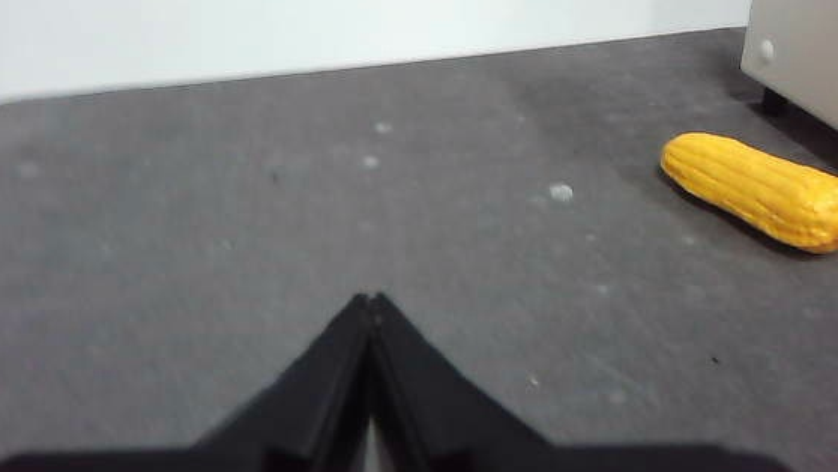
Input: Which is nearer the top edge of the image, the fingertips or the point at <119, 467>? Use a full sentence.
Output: The fingertips are nearer the top of the image than the point at <119, 467>.
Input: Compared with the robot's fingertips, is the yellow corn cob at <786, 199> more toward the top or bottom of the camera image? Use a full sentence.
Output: The yellow corn cob at <786, 199> is closer to the top edge than the robot's fingertips.
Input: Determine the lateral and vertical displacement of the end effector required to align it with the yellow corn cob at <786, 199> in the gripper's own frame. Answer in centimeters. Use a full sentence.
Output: The sideways and vertical offset from the gripper's axis to the yellow corn cob at <786, 199> is 22.6 cm right and 7.0 cm down.
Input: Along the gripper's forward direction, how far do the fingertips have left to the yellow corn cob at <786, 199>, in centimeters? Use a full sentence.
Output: Only counting the approach direction, the yellow corn cob at <786, 199> is forward of the fingertip plane by 24.1 cm.
